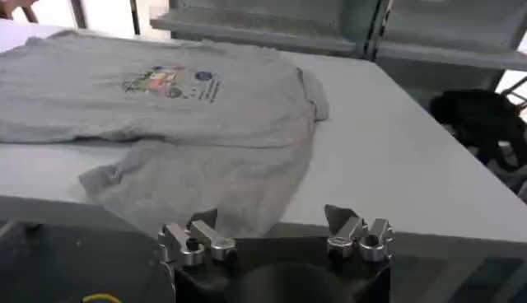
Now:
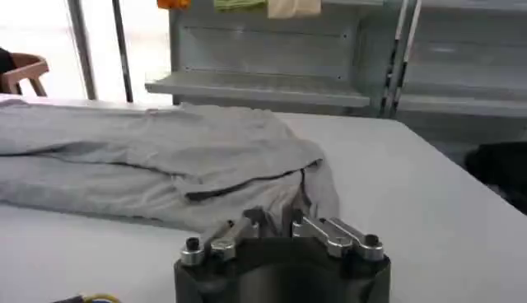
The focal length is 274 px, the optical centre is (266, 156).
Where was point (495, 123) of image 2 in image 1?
[461, 72]
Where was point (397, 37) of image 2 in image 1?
out of view
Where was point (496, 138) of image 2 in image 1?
[459, 86]
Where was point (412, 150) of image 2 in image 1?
[379, 81]
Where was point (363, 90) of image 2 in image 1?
[350, 36]
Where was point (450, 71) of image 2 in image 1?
[429, 21]
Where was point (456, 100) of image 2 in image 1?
[429, 49]
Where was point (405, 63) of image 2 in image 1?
[388, 12]
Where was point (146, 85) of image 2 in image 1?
[152, 20]
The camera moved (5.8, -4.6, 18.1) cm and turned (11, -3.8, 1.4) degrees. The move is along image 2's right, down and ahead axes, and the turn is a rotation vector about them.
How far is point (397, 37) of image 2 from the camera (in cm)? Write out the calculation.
Match in image 1: out of view, so can't triangulate
Depth ≈ 87.9 cm
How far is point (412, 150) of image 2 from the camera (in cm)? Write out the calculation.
Match in image 1: (379, 81)
Lens distortion: small
Without the rotation = (379, 81) rotated by (-11, 3.8, -1.4) degrees = (395, 131)
Disparity in y = 131 - 150 = -19 px
Pixels from centre = 131 - 156 = -25 px
Depth = (focal length * move down - pixels from centre * move ahead) / disparity = (274 * (-4.6) - (-25) * 18.1) / (-19) = (-1260.4 - (-452.5)) / (-19) = -807.9 / (-19) = 42.5 cm
